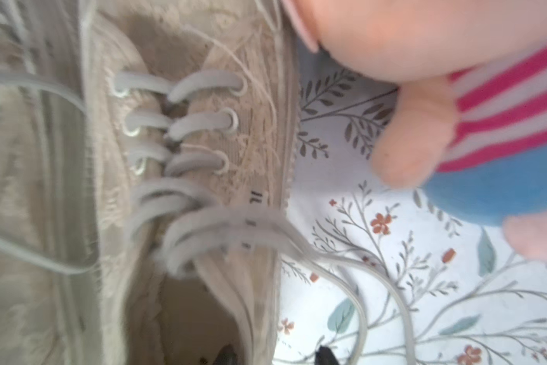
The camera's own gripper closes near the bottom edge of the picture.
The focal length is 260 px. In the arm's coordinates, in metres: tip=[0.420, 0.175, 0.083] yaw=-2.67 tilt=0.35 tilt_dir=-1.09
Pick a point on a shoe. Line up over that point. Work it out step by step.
Shoe: pixel (3, 314)
Spot straight below the gripper: (277, 285)
Gap right in the picture ≈ -0.105 m
Gap up in the picture ≈ 0.013 m (as if seen from straight overhead; perspective puts the point's pixel below the landing spot)
Picture right, in the arm's axes = (cos(yaw), sin(yaw)) = (cos(-2.67), sin(-2.67)) = (-0.891, -0.454)
Picture up, in the arm's axes = (-sin(yaw), cos(yaw)) = (0.454, -0.891)
Move = gap right × picture right + gap up × picture up = -0.105 × (-0.891, -0.454) + 0.013 × (0.454, -0.891) = (0.099, 0.036) m
Target = tip + move = (0.420, 0.175) + (0.099, 0.036) = (0.519, 0.211) m
Length of the move = √(0.099² + 0.036²) = 0.105 m
Lined up to begin with (within 0.02 m)? 0.105 ≥ 0.02, so no
